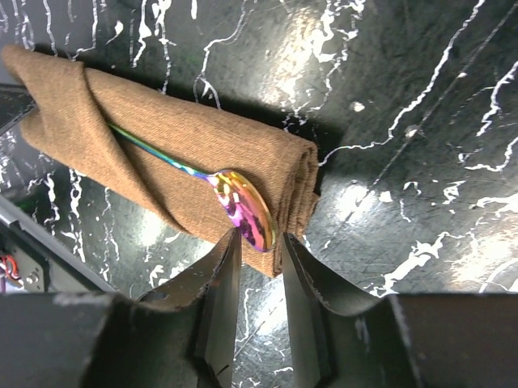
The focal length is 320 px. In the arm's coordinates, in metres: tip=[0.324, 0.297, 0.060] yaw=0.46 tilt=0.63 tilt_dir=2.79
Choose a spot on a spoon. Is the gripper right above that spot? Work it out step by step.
Spoon: pixel (245, 206)
Going straight down, the gripper lands at: (273, 223)
Error right in the image ≈ -0.016 m
Error up in the image ≈ 0.006 m
Image right, in the arm's axes = (cos(yaw), sin(yaw)) = (cos(0.46), sin(0.46)) = (0.896, 0.444)
Image up, in the arm's axes = (-sin(yaw), cos(yaw)) = (-0.444, 0.896)
Move = error right · image right + error up · image up = -0.016 · (0.896, 0.444) + 0.006 · (-0.444, 0.896) = (-0.017, -0.002) m
Target = tip + move = (0.324, 0.297) + (-0.017, -0.002) = (0.307, 0.295) m
Distance to move = √((-0.017)² + (-0.002)²) = 0.017 m
Lined up (within 0.02 m)? 0.017 < 0.02, so yes
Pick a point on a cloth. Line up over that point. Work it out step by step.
Cloth: pixel (76, 96)
Going straight down, the gripper lands at: (273, 223)
Error right in the image ≈ -0.141 m
Error up in the image ≈ 0.056 m
Image right, in the arm's axes = (cos(yaw), sin(yaw)) = (cos(0.46), sin(0.46)) = (0.896, 0.444)
Image up, in the arm's axes = (-sin(yaw), cos(yaw)) = (-0.444, 0.896)
Move = error right · image right + error up · image up = -0.141 · (0.896, 0.444) + 0.056 · (-0.444, 0.896) = (-0.151, -0.012) m
Target = tip + move = (0.324, 0.297) + (-0.151, -0.012) = (0.173, 0.285) m
Distance to move = √((-0.151)² + (-0.012)²) = 0.151 m
Lined up before moving (within 0.02 m)? 0.151 ≥ 0.02, so no
